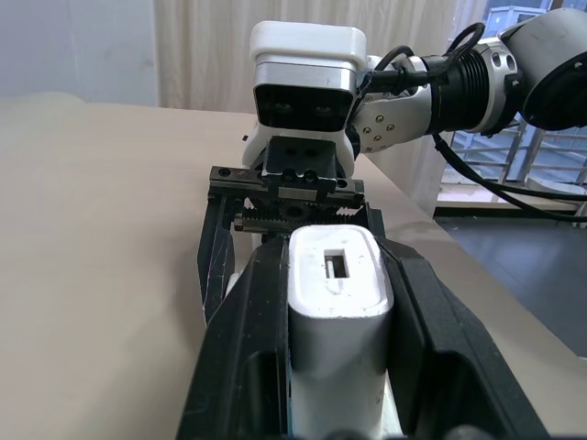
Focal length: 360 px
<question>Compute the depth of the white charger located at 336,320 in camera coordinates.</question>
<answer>2.7 inches</answer>
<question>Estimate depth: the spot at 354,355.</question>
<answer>2.9 inches</answer>
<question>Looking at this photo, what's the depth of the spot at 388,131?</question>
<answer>10.4 inches</answer>
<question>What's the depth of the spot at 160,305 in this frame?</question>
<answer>7.4 inches</answer>
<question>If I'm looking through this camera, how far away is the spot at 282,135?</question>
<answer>7.0 inches</answer>
